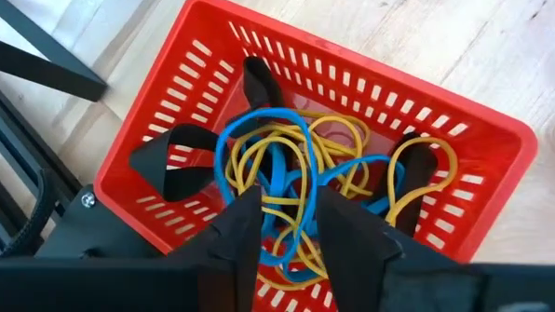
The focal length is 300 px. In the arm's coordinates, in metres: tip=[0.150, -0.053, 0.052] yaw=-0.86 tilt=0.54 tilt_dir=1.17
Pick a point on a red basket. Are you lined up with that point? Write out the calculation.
Red basket: pixel (221, 33)
Where the gripper would land: (299, 197)
Offset right in the picture ~ -0.040 m
Offset up in the picture ~ 0.086 m
Picture right, in the arm's axes = (cos(yaw), sin(yaw)) = (cos(-0.86), sin(-0.86)) = (0.652, -0.758)
Picture up, in the arm's axes = (-sin(yaw), cos(yaw)) = (0.758, 0.652)
Move = offset right * picture right + offset up * picture up = -0.040 * (0.652, -0.758) + 0.086 * (0.758, 0.652) = (0.039, 0.086) m
Target = tip + move = (0.150, -0.053) + (0.039, 0.086) = (0.189, 0.033) m
Distance to move = sqrt(0.039**2 + 0.086**2) = 0.094 m
Lined up (within 0.02 m)? 0.094 >= 0.02, so no
